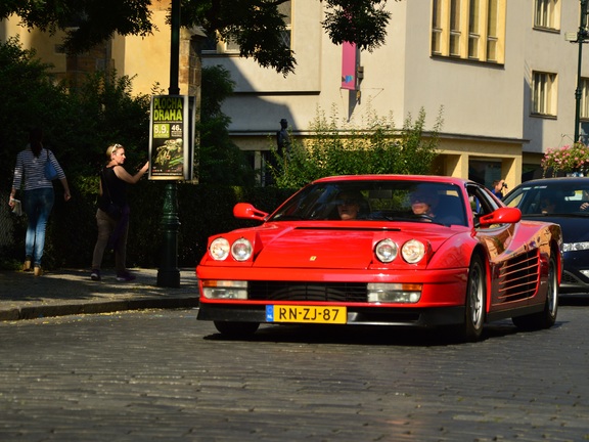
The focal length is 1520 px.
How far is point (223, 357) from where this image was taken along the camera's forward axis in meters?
10.8

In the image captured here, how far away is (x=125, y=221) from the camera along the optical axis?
19981 millimetres

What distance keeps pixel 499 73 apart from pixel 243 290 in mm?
36633

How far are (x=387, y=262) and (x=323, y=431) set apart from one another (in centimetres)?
432

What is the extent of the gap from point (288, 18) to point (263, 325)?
109 feet

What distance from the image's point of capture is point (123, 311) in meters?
16.4

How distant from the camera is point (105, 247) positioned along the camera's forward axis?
20.6 metres

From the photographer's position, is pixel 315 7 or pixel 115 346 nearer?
pixel 115 346

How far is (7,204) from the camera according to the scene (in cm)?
2151

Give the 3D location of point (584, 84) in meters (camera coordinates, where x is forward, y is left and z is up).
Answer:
(54.30, -10.38, 4.89)

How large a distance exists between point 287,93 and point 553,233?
3215 cm

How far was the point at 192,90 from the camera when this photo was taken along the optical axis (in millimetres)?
36497

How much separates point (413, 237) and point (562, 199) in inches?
348

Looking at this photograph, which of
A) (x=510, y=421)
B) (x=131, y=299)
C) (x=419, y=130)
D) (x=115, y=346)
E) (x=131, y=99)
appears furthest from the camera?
(x=419, y=130)

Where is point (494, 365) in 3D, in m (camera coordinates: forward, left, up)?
(10.75, -1.42, -1.03)

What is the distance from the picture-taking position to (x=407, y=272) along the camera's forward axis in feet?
38.0

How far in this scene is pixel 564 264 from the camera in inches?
761

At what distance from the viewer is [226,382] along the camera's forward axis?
9.26 metres

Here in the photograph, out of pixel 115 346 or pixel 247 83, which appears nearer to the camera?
pixel 115 346

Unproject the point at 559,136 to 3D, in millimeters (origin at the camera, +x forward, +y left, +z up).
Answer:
(53138, -9295, 2955)

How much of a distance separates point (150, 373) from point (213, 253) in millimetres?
2672

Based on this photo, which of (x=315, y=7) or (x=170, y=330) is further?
(x=315, y=7)

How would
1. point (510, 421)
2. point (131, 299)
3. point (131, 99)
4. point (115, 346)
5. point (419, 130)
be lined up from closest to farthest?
point (510, 421)
point (115, 346)
point (131, 299)
point (131, 99)
point (419, 130)
